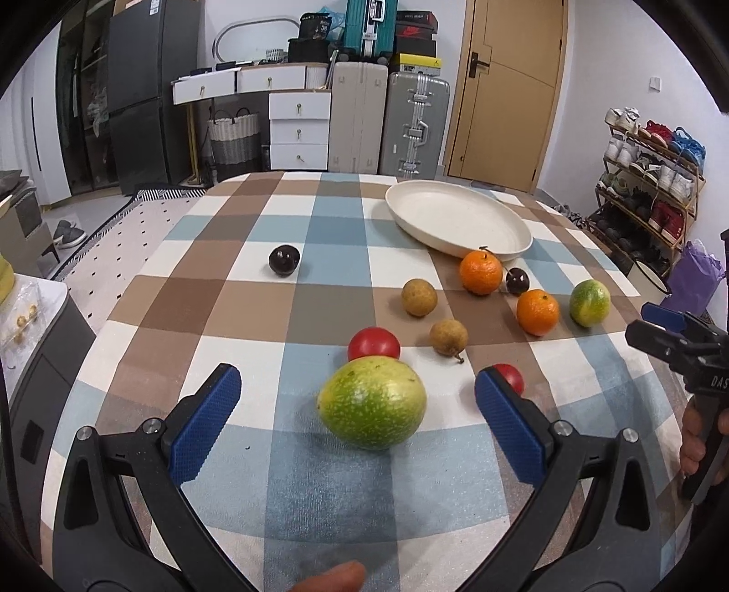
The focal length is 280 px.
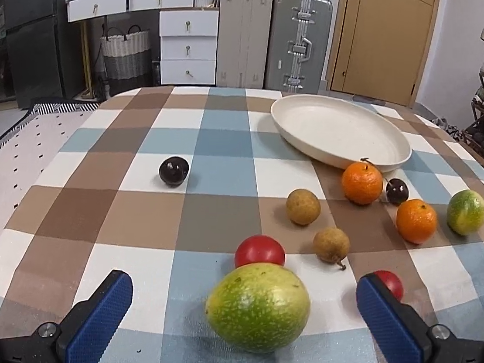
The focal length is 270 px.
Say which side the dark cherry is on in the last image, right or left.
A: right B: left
A
